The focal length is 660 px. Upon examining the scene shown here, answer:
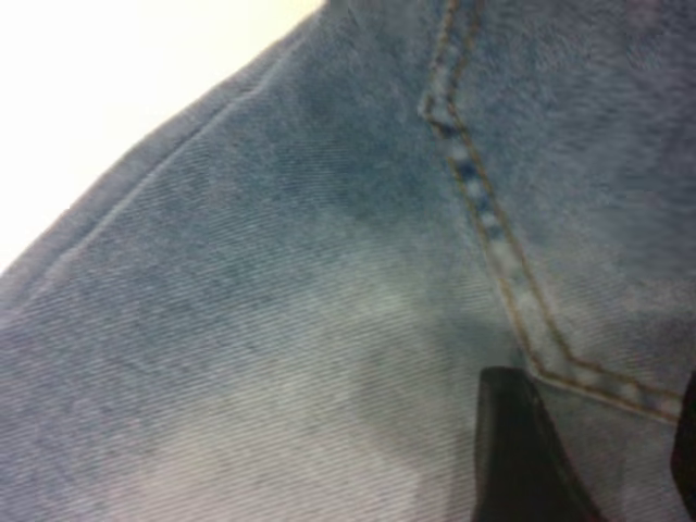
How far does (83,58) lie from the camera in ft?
0.647

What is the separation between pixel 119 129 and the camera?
0.190m

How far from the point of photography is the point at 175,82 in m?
0.192

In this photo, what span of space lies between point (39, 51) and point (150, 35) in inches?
1.35

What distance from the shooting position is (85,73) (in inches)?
7.71

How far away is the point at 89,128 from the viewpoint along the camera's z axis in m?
0.191

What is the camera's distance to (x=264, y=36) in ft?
0.629

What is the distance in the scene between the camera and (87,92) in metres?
0.194

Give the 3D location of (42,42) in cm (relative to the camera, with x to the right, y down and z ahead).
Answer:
(-9.3, -6.7, 20.0)

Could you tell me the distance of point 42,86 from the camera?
19.7 cm

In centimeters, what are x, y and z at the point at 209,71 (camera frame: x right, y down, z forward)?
(-4.2, -5.7, 19.1)

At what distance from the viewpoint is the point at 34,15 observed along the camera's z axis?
204 millimetres

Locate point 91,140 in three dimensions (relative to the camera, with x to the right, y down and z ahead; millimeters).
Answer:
(-74, -36, 190)
